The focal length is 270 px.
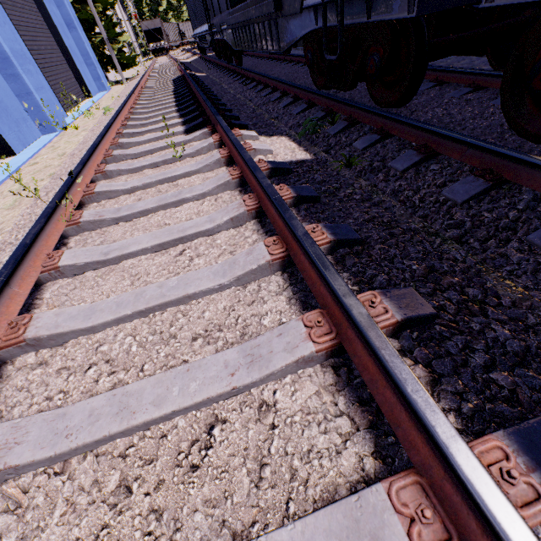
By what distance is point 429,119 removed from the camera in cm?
360

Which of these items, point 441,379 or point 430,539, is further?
point 441,379

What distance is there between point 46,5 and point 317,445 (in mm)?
19184

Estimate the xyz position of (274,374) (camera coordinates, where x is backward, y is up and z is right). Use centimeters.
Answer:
(-133, -51, 2)

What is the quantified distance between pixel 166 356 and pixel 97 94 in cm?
1910

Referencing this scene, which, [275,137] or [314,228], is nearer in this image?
[314,228]

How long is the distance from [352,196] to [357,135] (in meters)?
1.57

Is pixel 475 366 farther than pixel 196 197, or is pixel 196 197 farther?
pixel 196 197

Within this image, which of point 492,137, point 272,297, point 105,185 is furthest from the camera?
point 105,185

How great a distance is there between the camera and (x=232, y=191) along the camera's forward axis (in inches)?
121

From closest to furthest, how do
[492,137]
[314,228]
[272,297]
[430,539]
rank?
[430,539]
[272,297]
[314,228]
[492,137]

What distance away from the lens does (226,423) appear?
4.15 ft

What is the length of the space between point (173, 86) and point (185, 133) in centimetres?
769

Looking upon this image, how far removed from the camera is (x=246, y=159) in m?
2.83

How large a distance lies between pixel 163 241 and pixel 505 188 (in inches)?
115

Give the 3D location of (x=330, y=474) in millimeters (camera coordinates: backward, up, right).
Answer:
(-1057, -797, 233)

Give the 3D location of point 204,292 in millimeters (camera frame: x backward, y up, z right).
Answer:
(-1880, -156, -461)

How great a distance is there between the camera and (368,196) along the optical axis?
8.79 feet

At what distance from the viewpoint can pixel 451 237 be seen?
2.05m

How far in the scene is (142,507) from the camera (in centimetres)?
108

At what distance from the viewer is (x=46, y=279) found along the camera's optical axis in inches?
90.3

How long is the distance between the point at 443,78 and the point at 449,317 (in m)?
5.29

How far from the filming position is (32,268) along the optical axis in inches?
86.9
